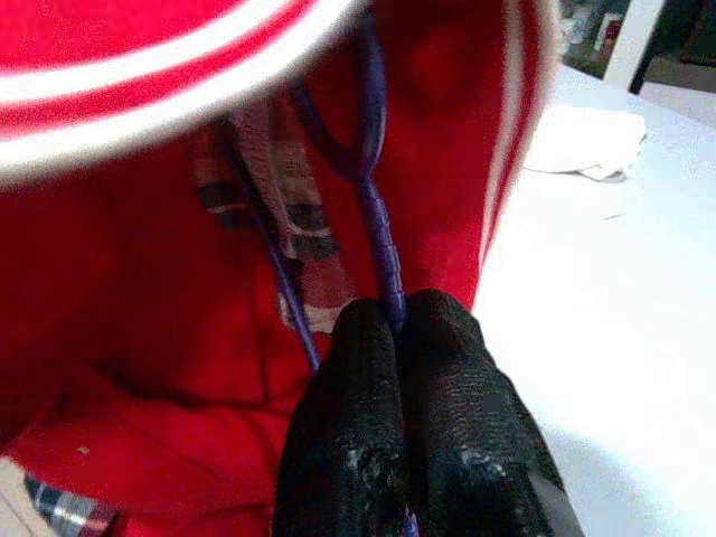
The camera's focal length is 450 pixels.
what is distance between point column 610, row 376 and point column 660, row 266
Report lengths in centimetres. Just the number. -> 14.9
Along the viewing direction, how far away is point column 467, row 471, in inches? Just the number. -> 2.2
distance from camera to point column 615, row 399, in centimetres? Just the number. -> 29.6
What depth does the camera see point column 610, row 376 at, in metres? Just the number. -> 0.310
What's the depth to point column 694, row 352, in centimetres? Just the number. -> 32.8
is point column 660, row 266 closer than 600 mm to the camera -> yes
